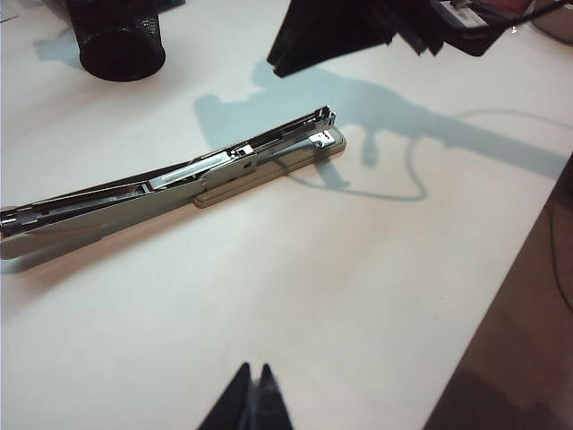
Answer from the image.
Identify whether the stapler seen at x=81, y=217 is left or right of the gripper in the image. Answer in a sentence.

To line up with the stapler seen at x=81, y=217, the gripper must shift left.

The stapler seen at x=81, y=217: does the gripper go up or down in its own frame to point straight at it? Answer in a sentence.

To aim directly at the stapler seen at x=81, y=217, the end effector must shift, in its own frame, down.

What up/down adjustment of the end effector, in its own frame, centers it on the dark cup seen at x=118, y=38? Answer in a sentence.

The gripper's vertical error to the dark cup seen at x=118, y=38, expressed in its own frame, is 39 millimetres up.

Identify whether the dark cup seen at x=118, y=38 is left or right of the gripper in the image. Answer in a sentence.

To line up with the dark cup seen at x=118, y=38, the gripper must shift left.

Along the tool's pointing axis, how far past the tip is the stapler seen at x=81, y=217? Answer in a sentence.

The stapler seen at x=81, y=217 lies ahead of the gripper tips, along the gripper axis, by 171 millimetres.

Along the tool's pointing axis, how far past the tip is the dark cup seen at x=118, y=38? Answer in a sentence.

The approach depth from the fingertips to the dark cup seen at x=118, y=38 is about 359 millimetres.

